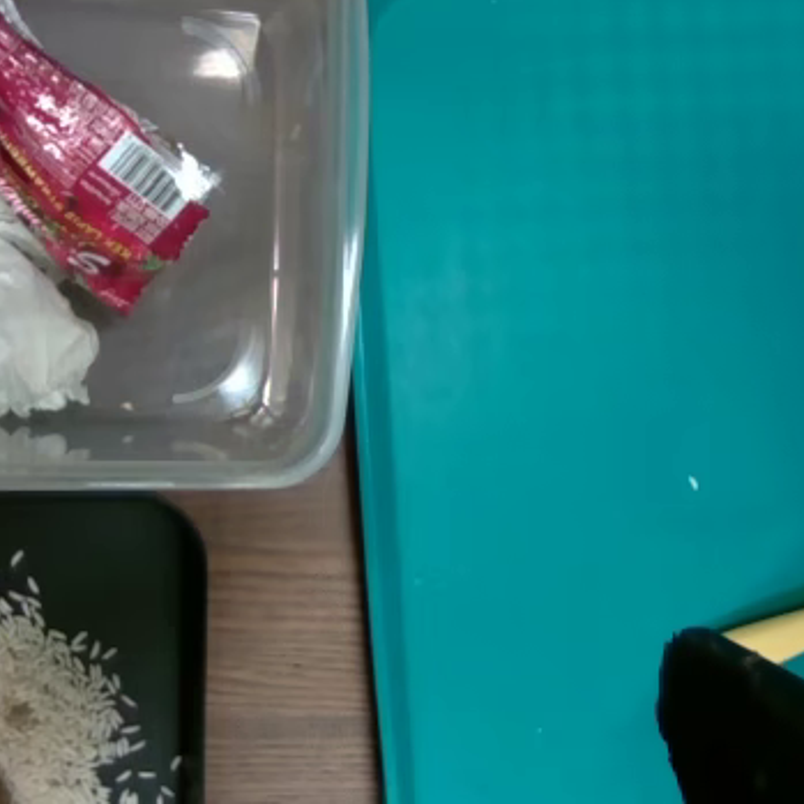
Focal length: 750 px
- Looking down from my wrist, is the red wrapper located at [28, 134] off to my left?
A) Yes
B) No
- A) Yes
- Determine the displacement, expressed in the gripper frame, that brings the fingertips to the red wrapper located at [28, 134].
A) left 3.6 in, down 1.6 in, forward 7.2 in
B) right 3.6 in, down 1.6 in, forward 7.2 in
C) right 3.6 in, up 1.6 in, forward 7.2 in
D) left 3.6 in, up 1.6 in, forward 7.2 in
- D) left 3.6 in, up 1.6 in, forward 7.2 in
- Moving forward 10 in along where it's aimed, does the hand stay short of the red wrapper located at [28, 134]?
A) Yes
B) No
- B) No
